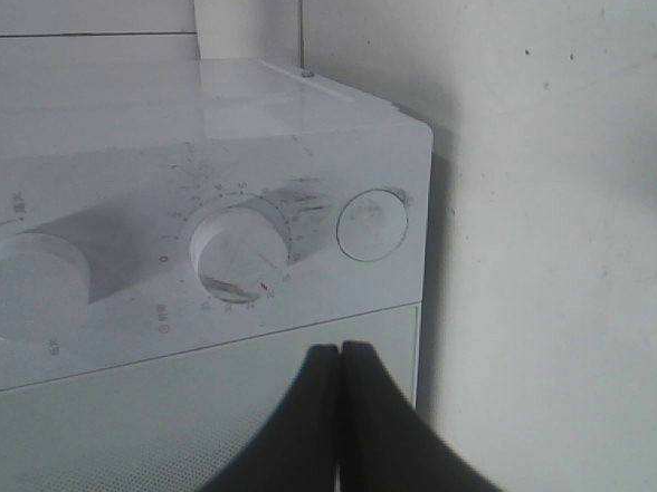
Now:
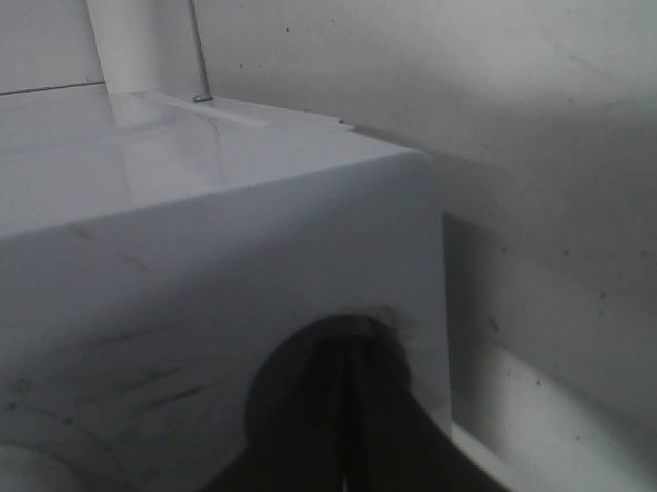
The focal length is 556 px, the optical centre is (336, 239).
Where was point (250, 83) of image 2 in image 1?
[337, 67]
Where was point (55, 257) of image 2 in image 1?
[284, 145]
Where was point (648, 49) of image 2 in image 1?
[512, 94]
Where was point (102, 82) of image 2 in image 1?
[193, 32]
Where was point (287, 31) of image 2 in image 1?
[368, 43]
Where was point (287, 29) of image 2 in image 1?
[368, 42]
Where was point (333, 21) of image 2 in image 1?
[395, 46]
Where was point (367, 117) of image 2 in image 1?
[406, 102]
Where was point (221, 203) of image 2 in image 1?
[341, 134]
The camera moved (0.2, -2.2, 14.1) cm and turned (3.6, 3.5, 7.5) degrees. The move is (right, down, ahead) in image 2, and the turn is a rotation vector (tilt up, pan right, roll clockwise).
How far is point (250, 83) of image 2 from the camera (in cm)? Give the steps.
Same point in image 1: (337, 67)
Lens distortion: small
With the camera's turn undone = (337, 67) rotated by (-3.6, -3.5, -7.5) degrees = (283, 108)
Parallax in x = 283 − 250 = 33 px
Pixels from centre = 283 − 336 = -53 px
Depth = (focal length × move right − pixels from centre × move ahead) ÷ parallax = (556 × 0.2 − (-53) × 14.1) ÷ 33 = (111.2 − (-747.3)) ÷ 33 = 858.5 ÷ 33 = 26.0 cm
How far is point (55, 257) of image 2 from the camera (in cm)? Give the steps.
Same point in image 1: (284, 145)
Lens distortion: small
With the camera's turn undone = (284, 145) rotated by (-3.6, -3.5, -7.5) degrees = (241, 190)
Parallax in x = 241 − 55 = 186 px
Pixels from centre = 241 − 336 = -95 px
Depth = (focal length × move right − pixels from centre × move ahead) ÷ parallax = (556 × 0.2 − (-95) × 14.1) ÷ 186 = (111.2 − (-1339.5)) ÷ 186 = 1450.7 ÷ 186 = 7.8 cm
